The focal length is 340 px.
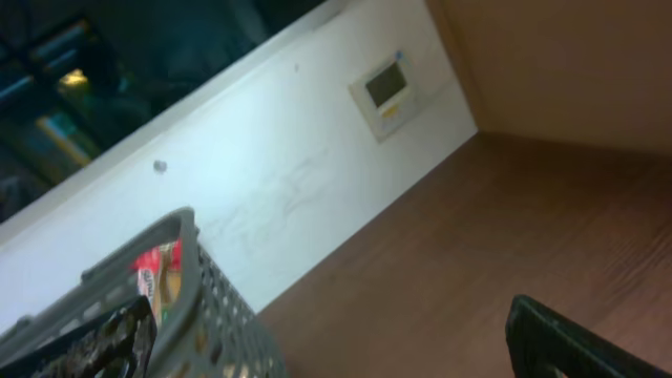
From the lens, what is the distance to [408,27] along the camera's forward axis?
0.633 metres

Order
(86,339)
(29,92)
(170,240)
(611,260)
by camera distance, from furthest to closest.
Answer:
1. (29,92)
2. (170,240)
3. (611,260)
4. (86,339)

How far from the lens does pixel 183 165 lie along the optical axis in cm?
54.5

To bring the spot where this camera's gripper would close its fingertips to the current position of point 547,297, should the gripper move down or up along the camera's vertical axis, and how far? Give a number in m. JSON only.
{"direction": "down", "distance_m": 0.097}

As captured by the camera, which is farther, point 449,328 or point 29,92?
point 29,92

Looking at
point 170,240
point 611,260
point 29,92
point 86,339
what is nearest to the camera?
point 86,339

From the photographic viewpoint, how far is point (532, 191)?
1.795ft

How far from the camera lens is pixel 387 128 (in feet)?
2.185

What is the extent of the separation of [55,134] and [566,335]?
0.695 metres

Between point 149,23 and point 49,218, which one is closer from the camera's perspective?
point 49,218

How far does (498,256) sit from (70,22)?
730mm

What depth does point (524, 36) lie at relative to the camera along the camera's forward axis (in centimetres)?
53.9

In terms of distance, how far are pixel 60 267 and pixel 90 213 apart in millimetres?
94

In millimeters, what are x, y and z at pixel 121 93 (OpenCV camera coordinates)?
(-352, -156, 562)

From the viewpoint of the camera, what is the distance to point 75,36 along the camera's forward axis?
52.4 centimetres

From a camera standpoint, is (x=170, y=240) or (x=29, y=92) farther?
(x=29, y=92)

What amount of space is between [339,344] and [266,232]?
0.237 m

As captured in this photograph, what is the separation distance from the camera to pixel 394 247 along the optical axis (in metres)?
0.615

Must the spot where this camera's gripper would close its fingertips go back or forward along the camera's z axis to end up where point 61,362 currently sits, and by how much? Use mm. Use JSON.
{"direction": "back", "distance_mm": 33}

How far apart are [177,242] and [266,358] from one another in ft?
0.643

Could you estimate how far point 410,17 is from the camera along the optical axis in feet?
2.060

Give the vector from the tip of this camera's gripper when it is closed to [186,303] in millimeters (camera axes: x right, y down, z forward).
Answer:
(-113, 54, 166)

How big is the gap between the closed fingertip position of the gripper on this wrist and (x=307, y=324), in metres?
0.522

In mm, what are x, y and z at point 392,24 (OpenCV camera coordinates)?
(108, -297, 618)

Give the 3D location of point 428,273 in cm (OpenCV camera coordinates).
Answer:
(14.9, 13.3, 52.8)

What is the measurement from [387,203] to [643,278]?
0.425 metres

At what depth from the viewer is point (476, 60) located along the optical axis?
0.649m
